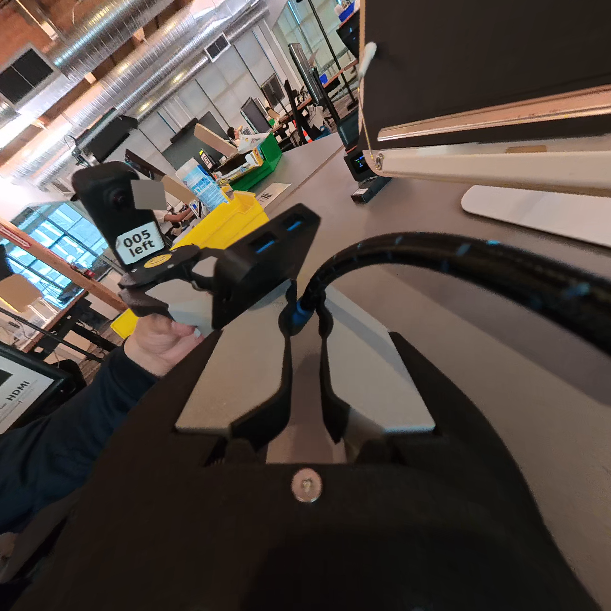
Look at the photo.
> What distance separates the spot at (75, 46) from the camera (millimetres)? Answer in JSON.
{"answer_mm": 3046}
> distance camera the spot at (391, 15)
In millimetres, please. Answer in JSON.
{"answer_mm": 180}
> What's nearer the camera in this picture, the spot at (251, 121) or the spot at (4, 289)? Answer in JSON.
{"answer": "spot at (4, 289)"}
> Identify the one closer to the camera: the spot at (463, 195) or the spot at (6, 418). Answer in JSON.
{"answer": "spot at (463, 195)"}
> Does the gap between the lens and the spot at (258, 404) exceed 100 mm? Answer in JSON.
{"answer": false}
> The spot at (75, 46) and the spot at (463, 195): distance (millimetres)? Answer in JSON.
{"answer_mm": 4928}
